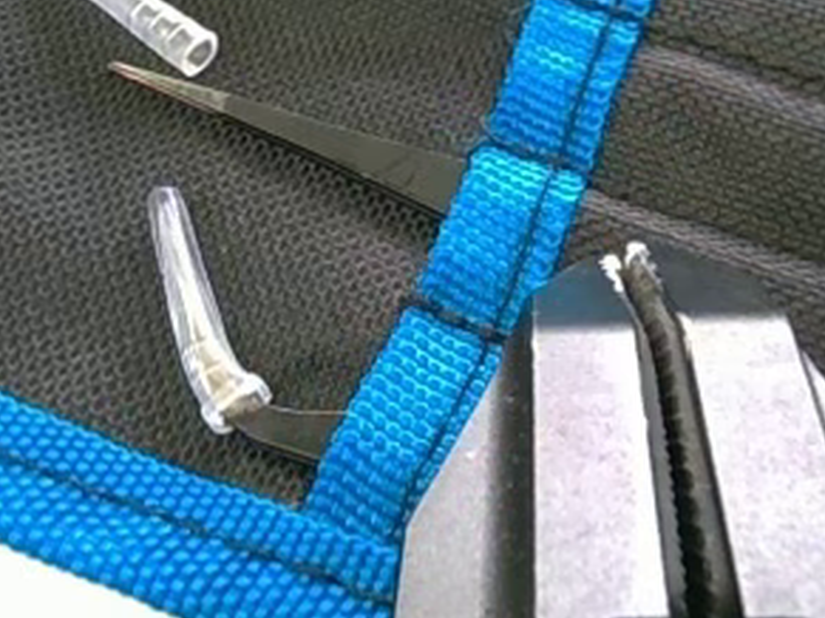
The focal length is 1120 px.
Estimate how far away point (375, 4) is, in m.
0.126
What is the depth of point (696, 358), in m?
0.074
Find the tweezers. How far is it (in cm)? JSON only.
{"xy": [421, 174], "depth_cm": 11.8}
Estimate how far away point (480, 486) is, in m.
0.068
